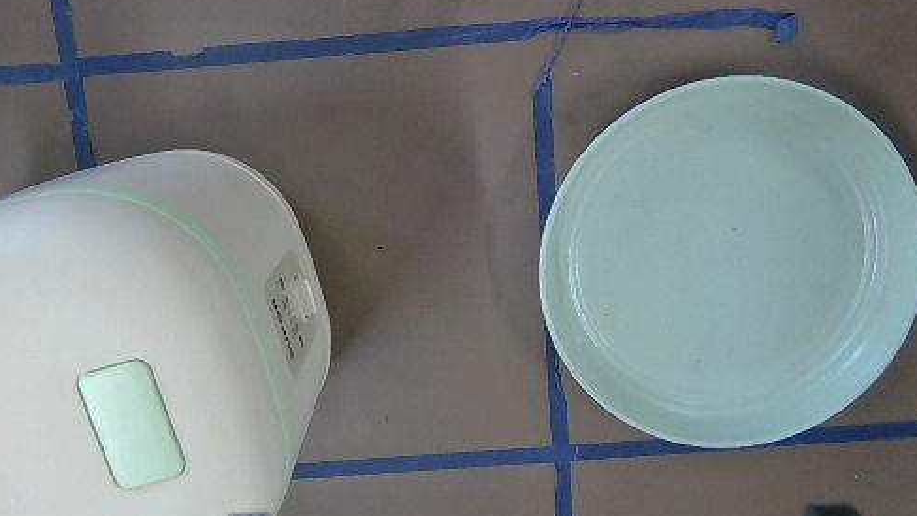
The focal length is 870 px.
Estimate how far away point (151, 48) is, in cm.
45.2
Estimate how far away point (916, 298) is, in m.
0.46
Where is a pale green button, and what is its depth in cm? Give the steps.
Pixel: (127, 409)
Endpoints: (110, 366), (154, 482)
Apparent size = √((154 - 110)² + (482 - 366)²) = 124 px
Actual size ≈ 4.4 cm
Depth = focal length · actual size / apparent size = 870 · 4.4 / 124 = 30.9 cm
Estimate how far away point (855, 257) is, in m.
0.46
